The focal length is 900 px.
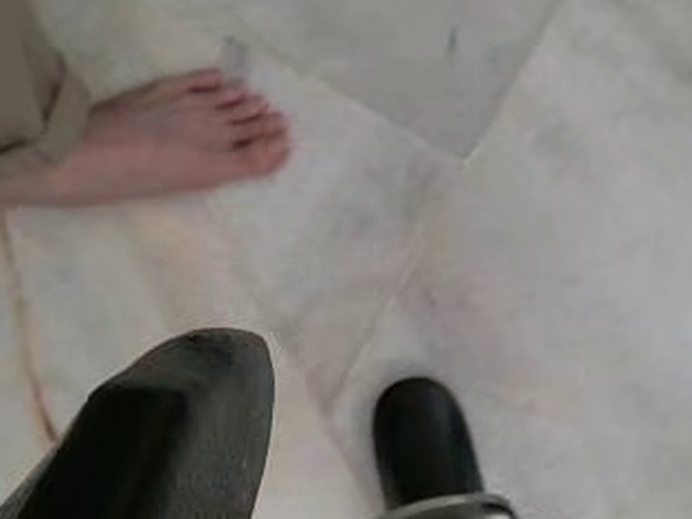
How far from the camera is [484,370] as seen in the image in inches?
25.73

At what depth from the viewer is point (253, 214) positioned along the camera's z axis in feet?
2.26

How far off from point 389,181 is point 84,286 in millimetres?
241

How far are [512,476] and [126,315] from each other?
1.017ft

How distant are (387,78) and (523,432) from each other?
0.29 m

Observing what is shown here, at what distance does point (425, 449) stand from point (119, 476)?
56.4cm

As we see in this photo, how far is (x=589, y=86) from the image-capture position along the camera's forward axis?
675 mm

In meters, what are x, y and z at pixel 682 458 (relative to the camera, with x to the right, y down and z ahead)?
(0.245, 0.145, 0.627)

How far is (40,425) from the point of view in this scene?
68.9 centimetres

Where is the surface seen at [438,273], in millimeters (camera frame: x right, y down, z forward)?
(70, 11, 667)

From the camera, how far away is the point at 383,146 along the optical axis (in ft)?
2.25

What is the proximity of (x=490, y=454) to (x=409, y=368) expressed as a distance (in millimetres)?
86

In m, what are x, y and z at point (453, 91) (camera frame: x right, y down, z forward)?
(0.083, -0.128, 0.686)

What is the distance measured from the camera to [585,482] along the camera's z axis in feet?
2.08

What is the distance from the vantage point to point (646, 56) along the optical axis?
67.3cm

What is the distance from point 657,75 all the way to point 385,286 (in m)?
0.26

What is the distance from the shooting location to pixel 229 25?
0.71m

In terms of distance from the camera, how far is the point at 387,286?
2.199 feet
